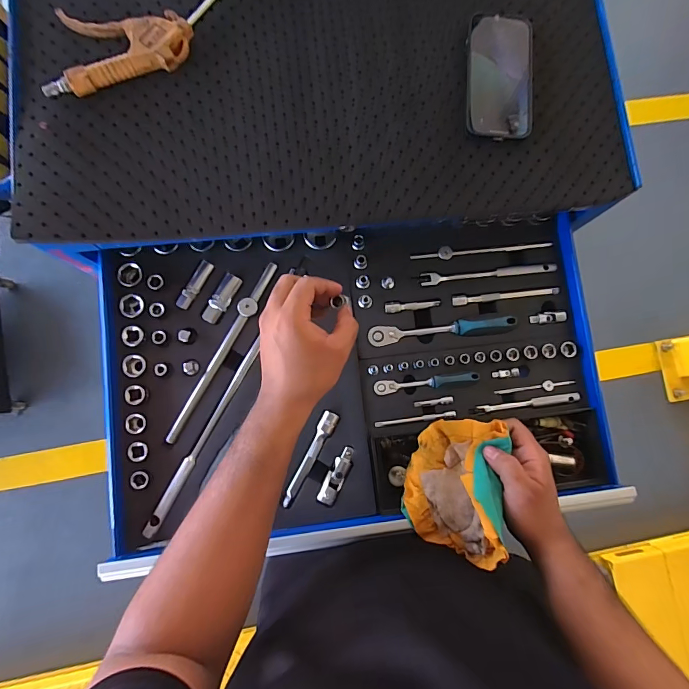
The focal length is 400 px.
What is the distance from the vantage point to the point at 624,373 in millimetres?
1570

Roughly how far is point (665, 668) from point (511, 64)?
606mm

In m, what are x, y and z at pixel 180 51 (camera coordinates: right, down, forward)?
(-0.180, -0.324, 0.452)

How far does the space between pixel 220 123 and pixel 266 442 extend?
35.4 cm

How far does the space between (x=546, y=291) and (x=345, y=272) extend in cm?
26.5

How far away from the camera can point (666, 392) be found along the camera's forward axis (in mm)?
1471

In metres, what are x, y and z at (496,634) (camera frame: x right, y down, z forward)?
(0.110, 0.209, 0.283)

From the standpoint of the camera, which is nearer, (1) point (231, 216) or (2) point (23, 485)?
(1) point (231, 216)

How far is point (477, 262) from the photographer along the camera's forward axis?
1.720ft

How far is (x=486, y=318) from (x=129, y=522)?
0.490 metres

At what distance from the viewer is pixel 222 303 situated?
50.3cm

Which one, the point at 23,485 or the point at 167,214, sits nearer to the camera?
the point at 167,214

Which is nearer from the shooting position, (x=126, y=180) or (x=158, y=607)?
(x=158, y=607)

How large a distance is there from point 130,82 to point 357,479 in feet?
1.700

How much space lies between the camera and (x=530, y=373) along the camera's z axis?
0.505 m

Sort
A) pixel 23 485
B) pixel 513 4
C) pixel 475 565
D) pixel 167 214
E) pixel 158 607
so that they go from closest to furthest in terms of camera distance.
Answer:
pixel 158 607, pixel 475 565, pixel 167 214, pixel 513 4, pixel 23 485

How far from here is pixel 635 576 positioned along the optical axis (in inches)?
48.91

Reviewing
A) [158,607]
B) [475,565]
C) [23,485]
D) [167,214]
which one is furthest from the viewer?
[23,485]

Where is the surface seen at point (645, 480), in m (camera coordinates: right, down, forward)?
(1.235, 0.558, 1.600)

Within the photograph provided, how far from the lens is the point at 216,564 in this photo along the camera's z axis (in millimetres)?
324

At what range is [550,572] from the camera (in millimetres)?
374

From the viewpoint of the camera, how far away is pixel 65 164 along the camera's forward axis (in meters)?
0.429

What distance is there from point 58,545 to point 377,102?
1.743 metres
